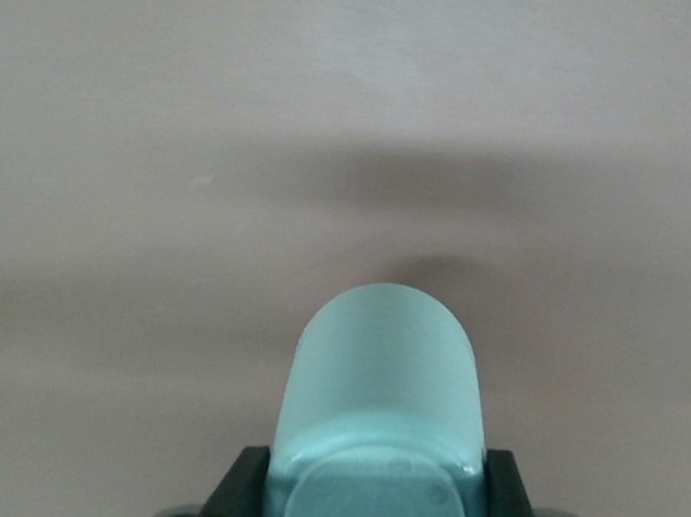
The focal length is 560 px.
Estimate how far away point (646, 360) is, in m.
0.33
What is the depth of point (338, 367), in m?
0.16
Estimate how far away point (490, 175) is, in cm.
29.8
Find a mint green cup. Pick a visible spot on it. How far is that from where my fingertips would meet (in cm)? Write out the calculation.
Where the fingertips would meet: pixel (381, 477), depth ≈ 16.4 cm
Mint green cup: pixel (375, 498), depth ≈ 13.2 cm
Forward = object depth − fingertip depth = 13.2 − 16.4 = -3.2 cm
Right of the fingertips ≈ 0.1 cm
Down from the fingertips ≈ -0.6 cm
Total distance = √(forward² + right² + down²) = √((-3.2)² + 0.1² + (-0.6)²) = 3.3 cm
